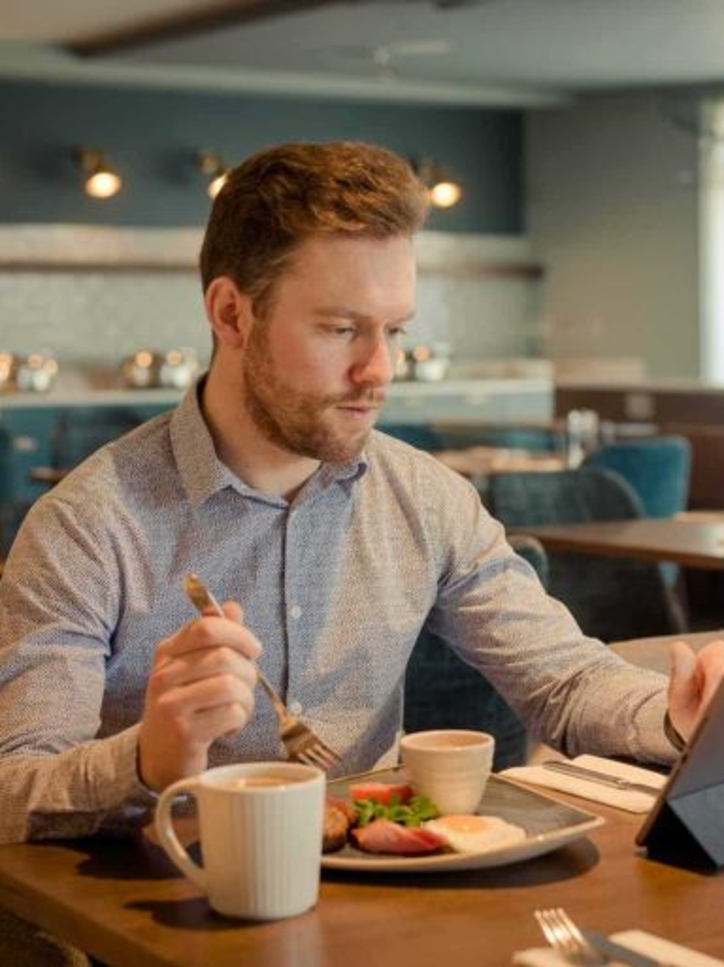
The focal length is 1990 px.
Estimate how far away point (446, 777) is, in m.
1.661
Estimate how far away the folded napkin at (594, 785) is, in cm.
185.0
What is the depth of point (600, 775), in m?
1.871
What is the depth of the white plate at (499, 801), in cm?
160.8
